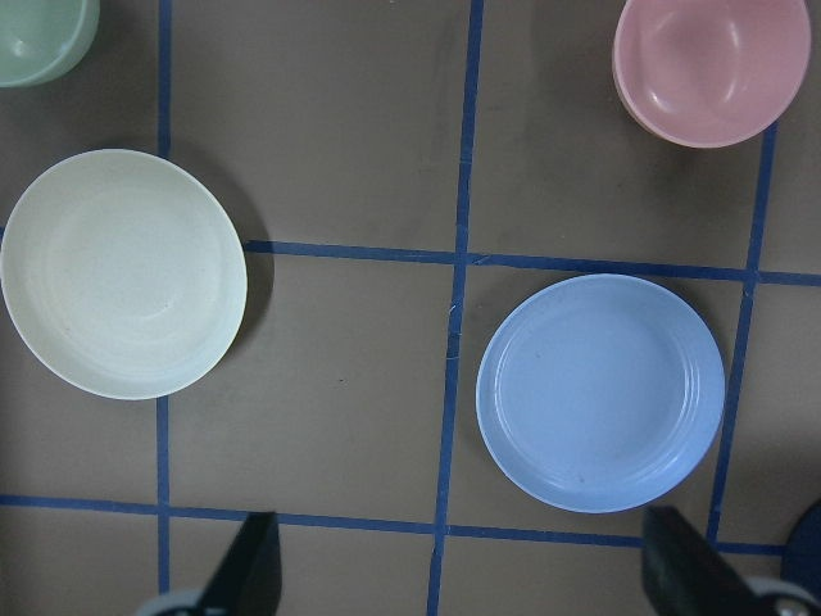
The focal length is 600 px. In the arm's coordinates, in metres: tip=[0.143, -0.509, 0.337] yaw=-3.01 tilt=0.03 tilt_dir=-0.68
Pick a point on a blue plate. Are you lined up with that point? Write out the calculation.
Blue plate: pixel (602, 392)
Going straight down, the gripper lands at: (438, 344)
Offset right in the image ≈ 0.137 m
Offset up in the image ≈ -0.043 m
Image right, in the arm's axes = (cos(yaw), sin(yaw)) = (cos(-3.01), sin(-3.01)) = (-0.991, -0.131)
Image up, in the arm's axes = (-sin(yaw), cos(yaw)) = (0.131, -0.991)
Move = offset right * image right + offset up * image up = 0.137 * (-0.991, -0.131) + (-0.043) * (0.131, -0.991) = (-0.141, 0.025) m
New position = tip + move = (0.143, -0.509) + (-0.141, 0.025) = (0.002, -0.484) m
Distance to move = sqrt((-0.141)^2 + 0.025^2) = 0.143 m
Lined up (within 0.02 m)? 0.143 >= 0.02, so no
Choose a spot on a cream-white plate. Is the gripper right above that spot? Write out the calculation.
Cream-white plate: pixel (125, 273)
Going straight down, the gripper lands at: (438, 344)
Offset right in the image ≈ -0.256 m
Offset up in the image ≈ 0.064 m
Image right, in the arm's axes = (cos(yaw), sin(yaw)) = (cos(-3.01), sin(-3.01)) = (-0.991, -0.131)
Image up, in the arm's axes = (-sin(yaw), cos(yaw)) = (0.131, -0.991)
Move = offset right * image right + offset up * image up = -0.256 * (-0.991, -0.131) + 0.064 * (0.131, -0.991) = (0.262, -0.030) m
New position = tip + move = (0.143, -0.509) + (0.262, -0.030) = (0.405, -0.539) m
Distance to move = sqrt(0.262^2 + (-0.030)^2) = 0.264 m
Lined up (within 0.02 m)? 0.264 >= 0.02, so no
